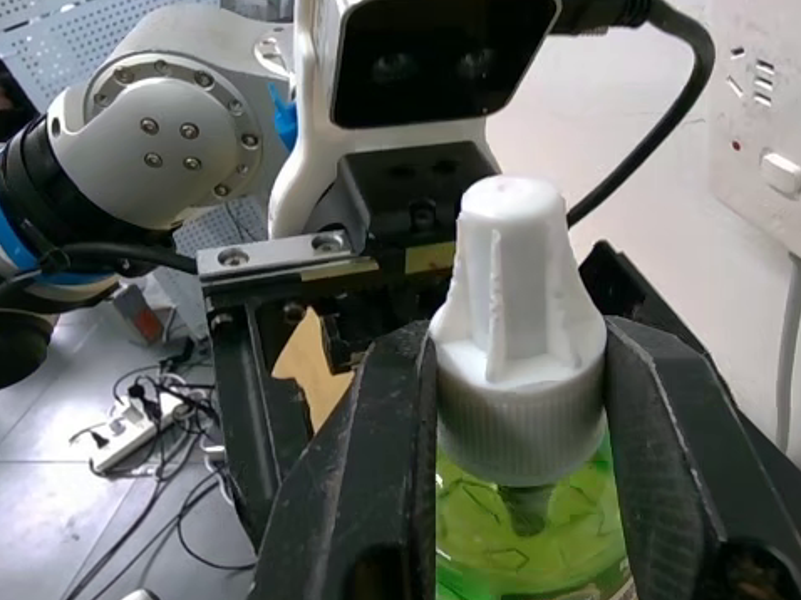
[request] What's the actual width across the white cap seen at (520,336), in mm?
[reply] It measures about 25mm.
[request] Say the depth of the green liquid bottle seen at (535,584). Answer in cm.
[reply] About 11cm from the camera.
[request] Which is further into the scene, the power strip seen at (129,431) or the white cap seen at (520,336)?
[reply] Probably the power strip.
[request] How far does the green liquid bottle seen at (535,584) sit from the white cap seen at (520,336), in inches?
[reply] ~2in
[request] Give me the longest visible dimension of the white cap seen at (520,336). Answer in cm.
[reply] I'd put the white cap seen at (520,336) at 4cm.
